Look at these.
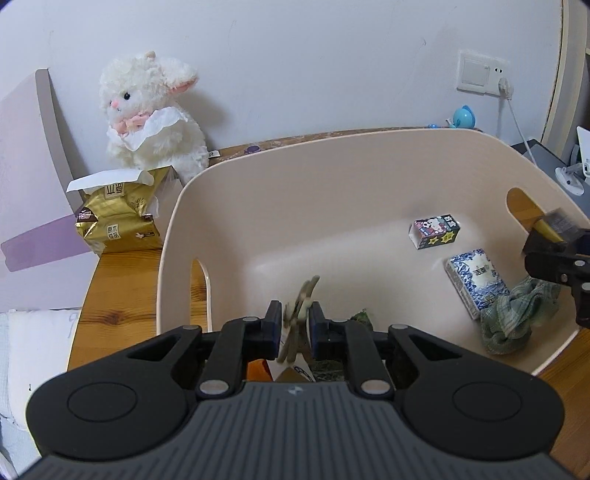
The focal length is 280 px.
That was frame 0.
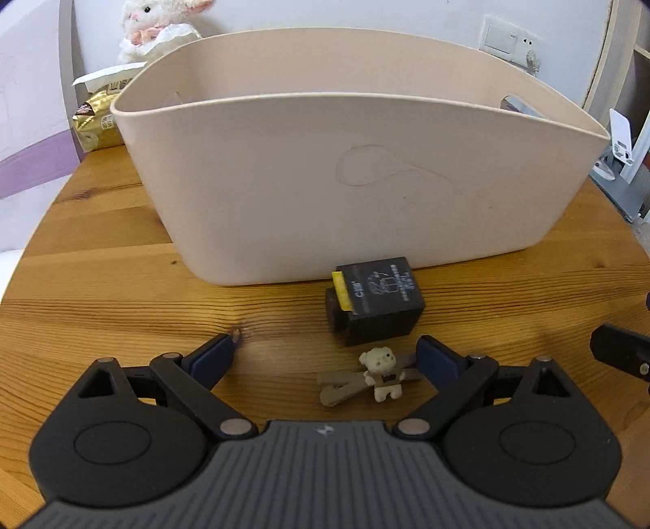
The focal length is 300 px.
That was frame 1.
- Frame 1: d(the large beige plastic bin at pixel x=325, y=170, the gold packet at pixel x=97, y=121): 36 centimeters
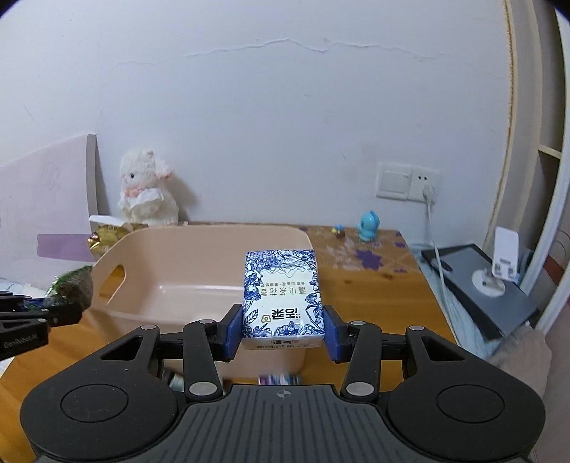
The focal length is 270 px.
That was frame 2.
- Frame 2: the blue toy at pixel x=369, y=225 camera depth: 58 centimeters
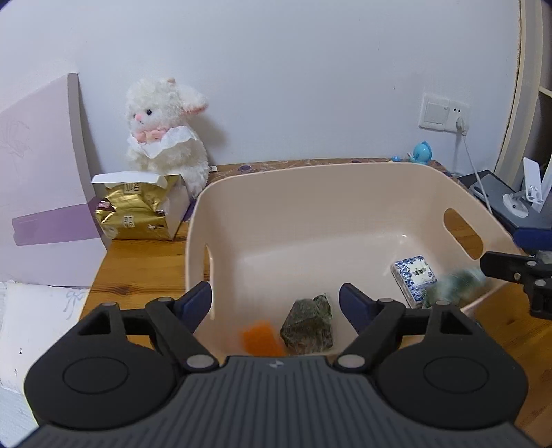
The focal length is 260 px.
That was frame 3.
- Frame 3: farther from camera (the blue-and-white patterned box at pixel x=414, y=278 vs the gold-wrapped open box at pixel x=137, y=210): the gold-wrapped open box
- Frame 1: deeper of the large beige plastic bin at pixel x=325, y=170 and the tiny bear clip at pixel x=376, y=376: the tiny bear clip
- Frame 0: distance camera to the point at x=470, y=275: 21 centimeters
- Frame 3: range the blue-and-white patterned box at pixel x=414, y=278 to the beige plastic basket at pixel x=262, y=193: 20 centimeters
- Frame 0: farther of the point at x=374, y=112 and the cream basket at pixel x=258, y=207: the point at x=374, y=112
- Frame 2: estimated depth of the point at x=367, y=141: 56 centimeters
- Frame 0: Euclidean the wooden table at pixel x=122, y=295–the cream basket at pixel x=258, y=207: 19 centimeters
